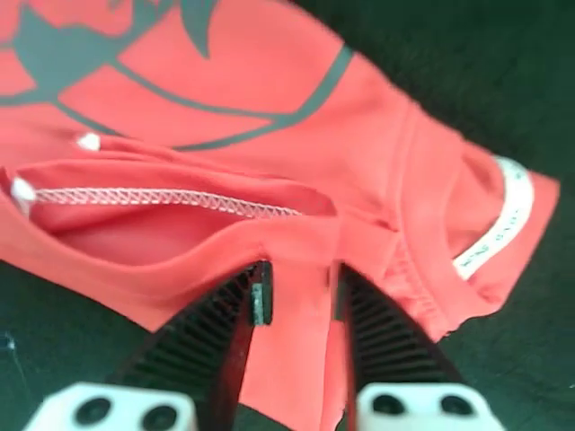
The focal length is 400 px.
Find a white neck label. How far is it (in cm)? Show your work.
Position in the image: (499, 224)
Endpoints: (481, 266), (520, 164)
Size in pixels = √((520 - 481)² + (266 - 164)²) = 109 px
Physical size ≈ 3.6 cm
Depth = focal length × physical size / size in pixels = 400 × 3.6 / 109 = 13.2 cm
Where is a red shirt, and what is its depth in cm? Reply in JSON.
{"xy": [225, 81], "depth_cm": 12.9}
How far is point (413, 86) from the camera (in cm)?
13.6
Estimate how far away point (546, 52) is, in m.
0.13
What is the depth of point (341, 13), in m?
0.13
